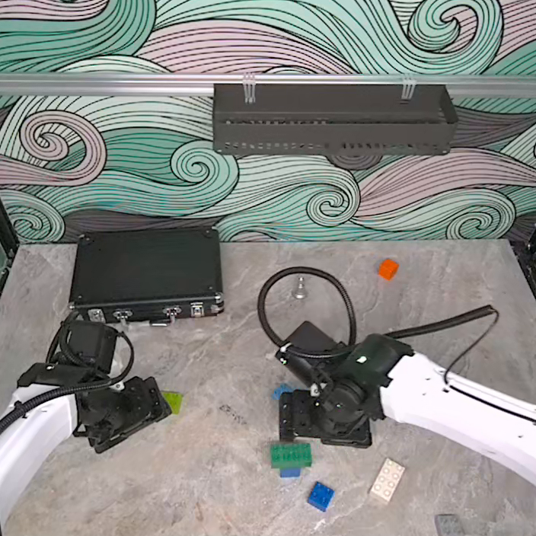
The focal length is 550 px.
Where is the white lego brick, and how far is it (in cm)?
(389, 474), 88.4 cm
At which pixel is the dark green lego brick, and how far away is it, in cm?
(282, 456), 86.6 cm
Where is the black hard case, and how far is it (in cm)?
(185, 276), 110.5 cm
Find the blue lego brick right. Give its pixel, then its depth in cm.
(320, 496), 86.1 cm
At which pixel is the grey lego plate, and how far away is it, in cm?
(449, 526), 83.1 cm
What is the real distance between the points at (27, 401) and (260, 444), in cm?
47.4
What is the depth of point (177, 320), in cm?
109.0
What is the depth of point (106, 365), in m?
0.724
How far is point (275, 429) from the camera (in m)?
0.956
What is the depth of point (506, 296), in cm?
114.9
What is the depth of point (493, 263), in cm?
121.2
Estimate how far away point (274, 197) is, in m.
1.191
